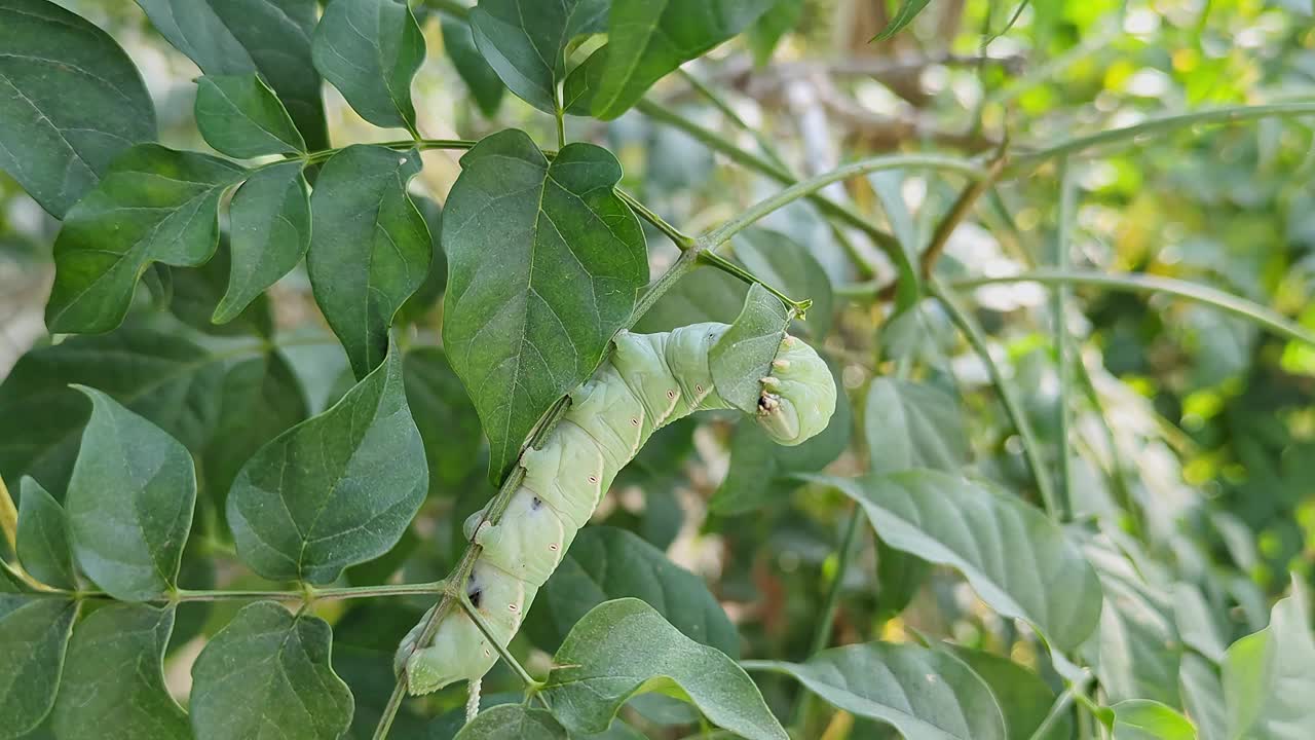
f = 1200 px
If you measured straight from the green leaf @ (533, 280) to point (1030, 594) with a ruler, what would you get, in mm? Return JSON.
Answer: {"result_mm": 131}
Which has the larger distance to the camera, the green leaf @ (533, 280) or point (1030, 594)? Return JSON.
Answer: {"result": "point (1030, 594)"}
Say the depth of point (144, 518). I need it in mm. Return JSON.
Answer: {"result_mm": 190}
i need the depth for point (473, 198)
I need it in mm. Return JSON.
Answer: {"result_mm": 191}
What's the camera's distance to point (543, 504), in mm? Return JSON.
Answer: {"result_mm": 209}
